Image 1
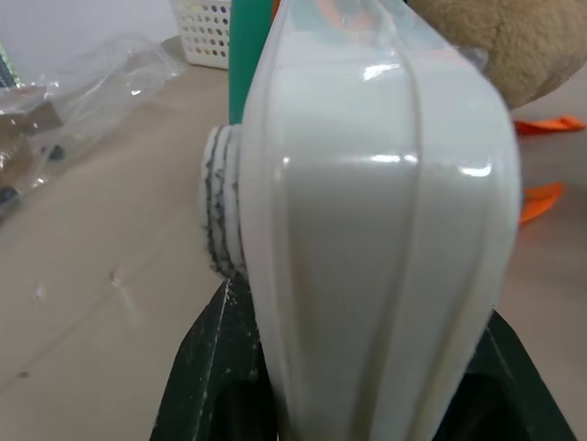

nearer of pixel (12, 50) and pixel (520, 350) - pixel (520, 350)
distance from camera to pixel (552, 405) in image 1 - 6 cm
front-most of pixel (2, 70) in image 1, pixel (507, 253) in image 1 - pixel (507, 253) in image 1
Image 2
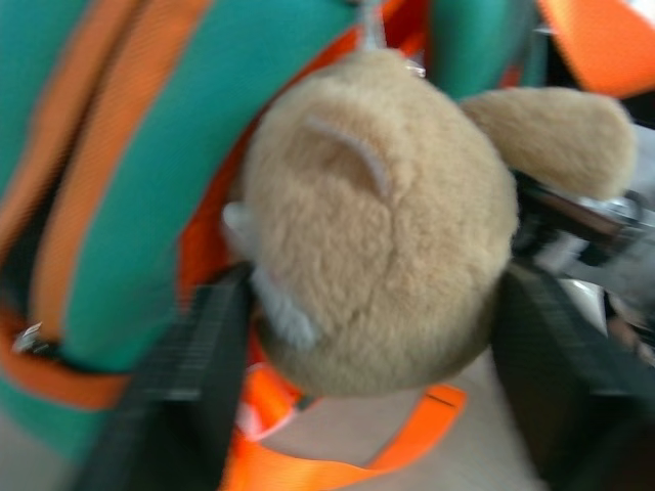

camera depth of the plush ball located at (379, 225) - 7 cm
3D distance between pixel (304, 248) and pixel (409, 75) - 4 cm
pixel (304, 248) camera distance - 8 cm
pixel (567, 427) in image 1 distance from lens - 6 cm
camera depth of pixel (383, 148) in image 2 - 7 cm
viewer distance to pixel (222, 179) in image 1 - 6 cm
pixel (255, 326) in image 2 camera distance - 9 cm
